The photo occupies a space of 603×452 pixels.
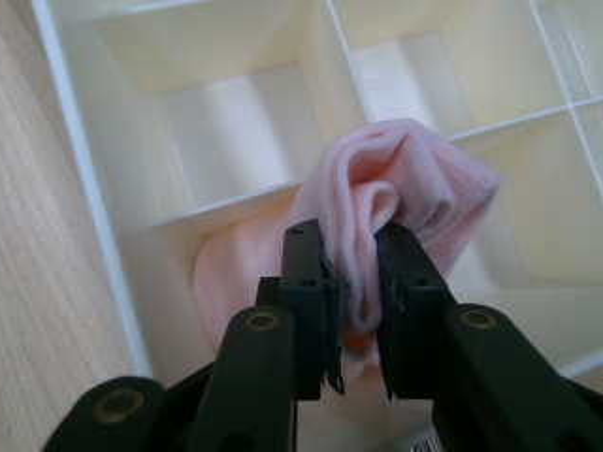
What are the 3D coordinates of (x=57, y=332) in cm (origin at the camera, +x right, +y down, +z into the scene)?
(-8.5, 3.7, 14.4)

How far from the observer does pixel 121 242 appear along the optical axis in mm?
78

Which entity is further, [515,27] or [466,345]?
[515,27]

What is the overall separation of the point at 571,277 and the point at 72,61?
6.31 inches

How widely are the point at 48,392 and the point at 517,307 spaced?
166mm

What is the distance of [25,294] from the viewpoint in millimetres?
144

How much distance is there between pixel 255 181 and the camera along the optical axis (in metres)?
0.156

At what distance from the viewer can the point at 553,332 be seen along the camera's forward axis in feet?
0.352

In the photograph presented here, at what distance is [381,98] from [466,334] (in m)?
0.124

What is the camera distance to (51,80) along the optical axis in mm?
154

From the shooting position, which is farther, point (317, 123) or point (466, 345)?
point (317, 123)

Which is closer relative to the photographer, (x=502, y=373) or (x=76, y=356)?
(x=502, y=373)

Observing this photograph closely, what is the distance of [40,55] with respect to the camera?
155 millimetres

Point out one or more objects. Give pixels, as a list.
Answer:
- folded pink cloth [392,189]

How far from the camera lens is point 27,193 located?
0.487 ft

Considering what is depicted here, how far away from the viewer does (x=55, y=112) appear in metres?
0.153

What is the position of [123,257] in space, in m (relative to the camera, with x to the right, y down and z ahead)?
(-0.033, 0.006, 0.076)

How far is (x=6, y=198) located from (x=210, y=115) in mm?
78
